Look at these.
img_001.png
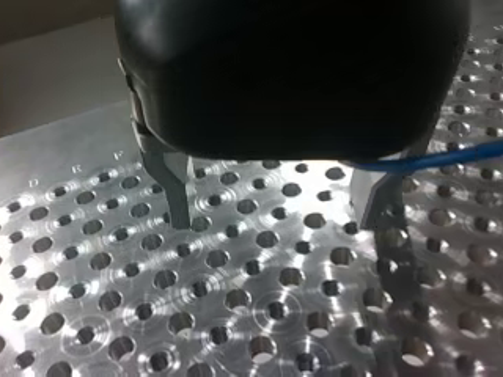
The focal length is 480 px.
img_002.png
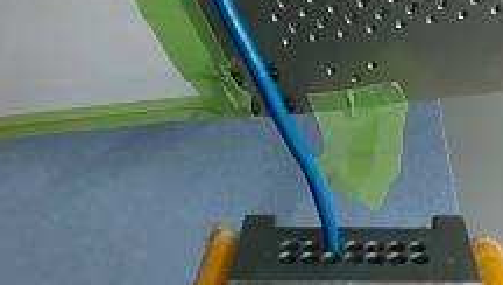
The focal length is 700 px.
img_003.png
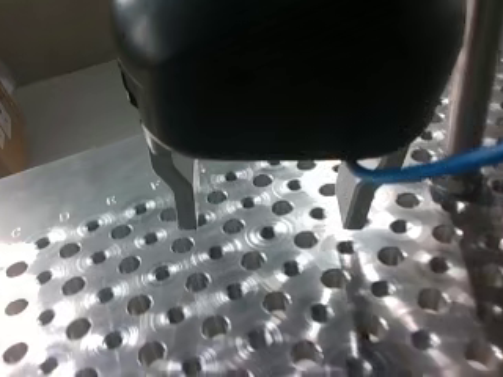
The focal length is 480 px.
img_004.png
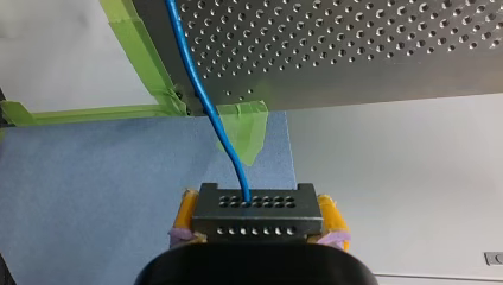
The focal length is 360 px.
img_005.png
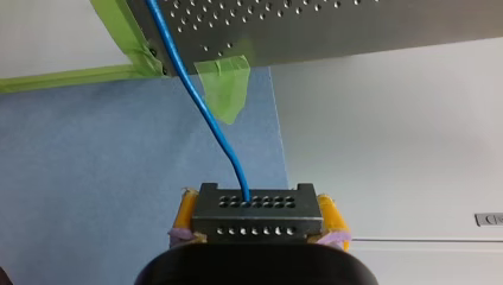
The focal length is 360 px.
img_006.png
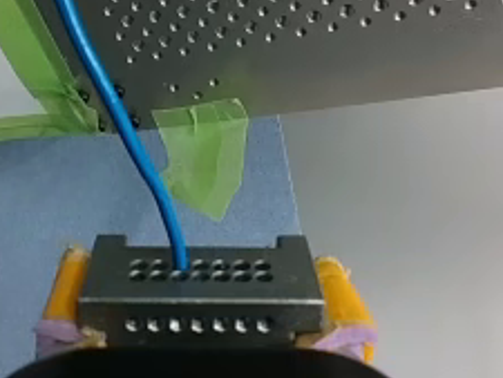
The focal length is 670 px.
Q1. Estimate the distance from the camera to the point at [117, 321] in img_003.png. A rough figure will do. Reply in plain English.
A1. The point at [117, 321] in img_003.png lies at roughly 15cm from the camera.

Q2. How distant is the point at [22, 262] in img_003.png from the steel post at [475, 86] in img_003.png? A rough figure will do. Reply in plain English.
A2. The distance from the steel post at [475, 86] in img_003.png to the point at [22, 262] in img_003.png is 17cm.

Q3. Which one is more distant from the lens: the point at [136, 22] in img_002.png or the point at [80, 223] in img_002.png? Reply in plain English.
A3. For the point at [136, 22] in img_002.png versus the point at [80, 223] in img_002.png, the deeper object is the point at [80, 223] in img_002.png.

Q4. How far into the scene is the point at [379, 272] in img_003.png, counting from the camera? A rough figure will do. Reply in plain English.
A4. Relative to the camera, the point at [379, 272] in img_003.png sits at a depth of 15cm.

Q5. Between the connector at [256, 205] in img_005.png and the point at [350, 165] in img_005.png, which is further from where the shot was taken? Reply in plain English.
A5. Of the point at [350, 165] in img_005.png and the connector at [256, 205] in img_005.png, the one sitting further away is the point at [350, 165] in img_005.png.

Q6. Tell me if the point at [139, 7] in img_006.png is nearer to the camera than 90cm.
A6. yes

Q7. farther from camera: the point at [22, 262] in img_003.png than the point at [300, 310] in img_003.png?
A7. yes

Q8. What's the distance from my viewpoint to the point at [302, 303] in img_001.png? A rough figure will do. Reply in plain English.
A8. The point at [302, 303] in img_001.png sits 16cm from the camera.

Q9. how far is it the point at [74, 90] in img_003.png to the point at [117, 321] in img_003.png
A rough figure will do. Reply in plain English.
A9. Taking depth into account, the point at [74, 90] in img_003.png and the point at [117, 321] in img_003.png are 202cm apart.

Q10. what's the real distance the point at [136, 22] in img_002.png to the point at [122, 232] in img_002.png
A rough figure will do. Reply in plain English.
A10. Straight-line distance, the point at [136, 22] in img_002.png to the point at [122, 232] in img_002.png: 29cm.

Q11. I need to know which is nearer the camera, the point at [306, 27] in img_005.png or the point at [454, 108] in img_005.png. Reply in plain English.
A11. In the comparison between the point at [306, 27] in img_005.png and the point at [454, 108] in img_005.png, the closer to the camera is the point at [306, 27] in img_005.png.

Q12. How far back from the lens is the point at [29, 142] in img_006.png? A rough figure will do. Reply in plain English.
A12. Measured from the camera, the point at [29, 142] in img_006.png is 65cm away.

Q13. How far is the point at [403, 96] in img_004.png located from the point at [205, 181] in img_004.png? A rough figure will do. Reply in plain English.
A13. In the real scene, the point at [403, 96] in img_004.png and the point at [205, 181] in img_004.png are separated by 40cm, point to point.

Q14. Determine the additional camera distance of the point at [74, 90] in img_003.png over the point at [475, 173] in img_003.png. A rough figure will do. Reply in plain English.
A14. The difference in camera distance, the point at [74, 90] in img_003.png minus the point at [475, 173] in img_003.png, is 182cm.

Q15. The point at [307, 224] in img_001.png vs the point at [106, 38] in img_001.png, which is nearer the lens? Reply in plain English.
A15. For the point at [307, 224] in img_001.png versus the point at [106, 38] in img_001.png, closer to the camera is the point at [307, 224] in img_001.png.

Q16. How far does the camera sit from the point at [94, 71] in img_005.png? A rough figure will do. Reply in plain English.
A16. The image puts the point at [94, 71] in img_005.png at a depth of 51cm.

